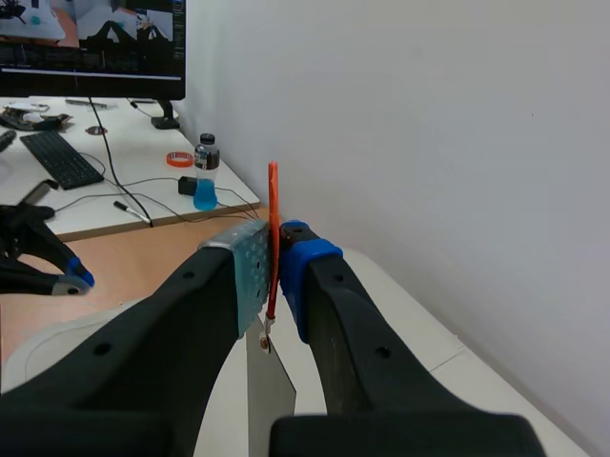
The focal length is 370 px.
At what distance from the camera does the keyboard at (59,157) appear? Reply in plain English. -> Depth: 114.5 cm.
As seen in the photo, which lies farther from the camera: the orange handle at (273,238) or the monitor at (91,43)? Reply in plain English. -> The more distant is the monitor.
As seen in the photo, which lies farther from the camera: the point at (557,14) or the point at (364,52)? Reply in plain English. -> The point at (364,52) is further.
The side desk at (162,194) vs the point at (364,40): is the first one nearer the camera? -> no
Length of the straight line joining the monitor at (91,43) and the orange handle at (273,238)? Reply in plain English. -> Looks like 133.0 cm.
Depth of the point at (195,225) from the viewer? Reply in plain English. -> Estimated at 103.2 cm.
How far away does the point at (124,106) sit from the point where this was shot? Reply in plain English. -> 162.3 cm, roughly.
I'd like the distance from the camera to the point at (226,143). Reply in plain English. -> It's about 133.6 cm away.
